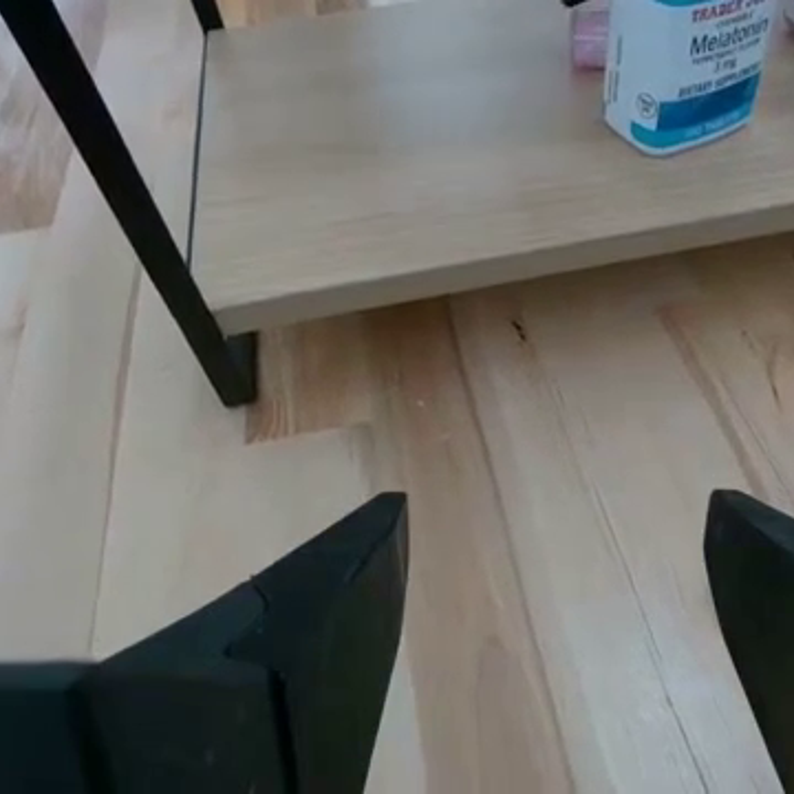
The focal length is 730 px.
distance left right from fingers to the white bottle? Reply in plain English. The lateral shift required before the jaws line up with the white bottle is 48 mm to the right.
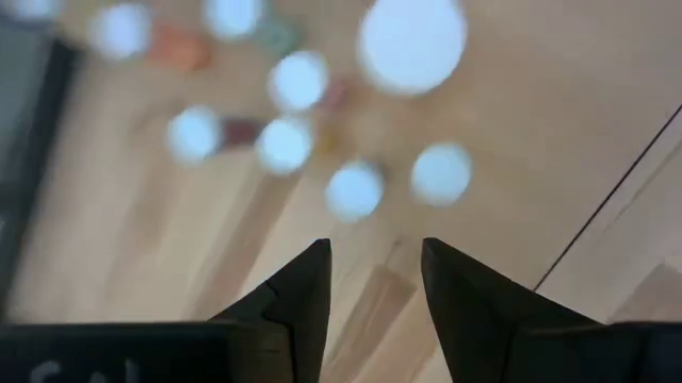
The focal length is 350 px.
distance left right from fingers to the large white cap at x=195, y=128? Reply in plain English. The lateral shift required before the jaws line up with the large white cap at x=195, y=128 is 89 mm to the left.
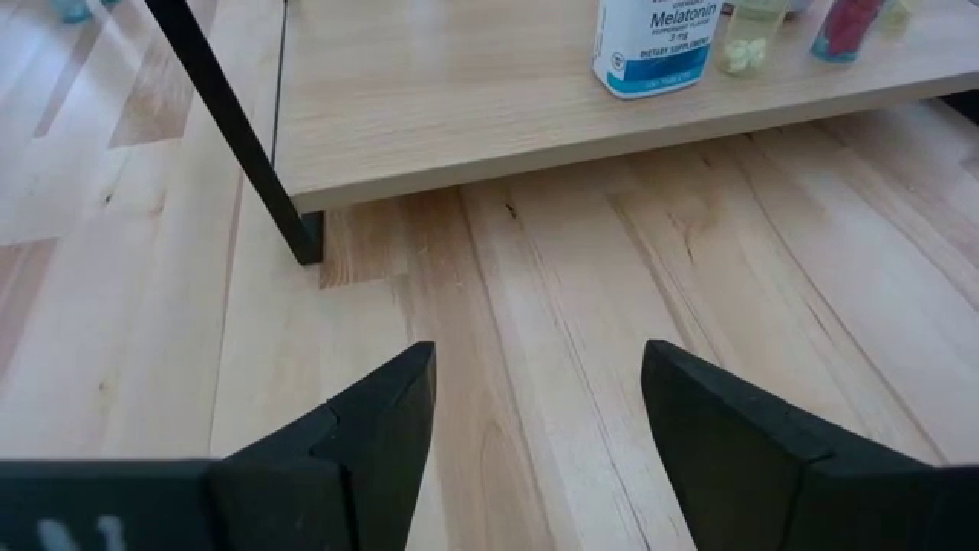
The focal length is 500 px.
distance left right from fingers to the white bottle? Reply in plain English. The lateral shift required before the jaws line up with the white bottle is 55 mm to the right.
